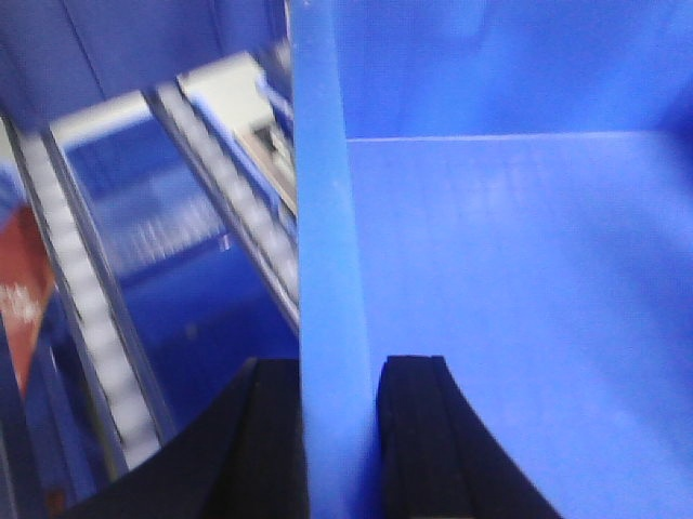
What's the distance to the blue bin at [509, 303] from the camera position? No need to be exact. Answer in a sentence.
Along the camera's viewing axis, the blue bin at [509, 303] is 30 cm out.
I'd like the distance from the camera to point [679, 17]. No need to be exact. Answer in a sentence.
The z-distance from the camera to point [679, 17] is 31 cm.
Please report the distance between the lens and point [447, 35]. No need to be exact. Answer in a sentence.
The camera is separated from point [447, 35] by 31 cm.
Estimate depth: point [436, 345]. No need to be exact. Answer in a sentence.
The camera depth at point [436, 345] is 27 cm.
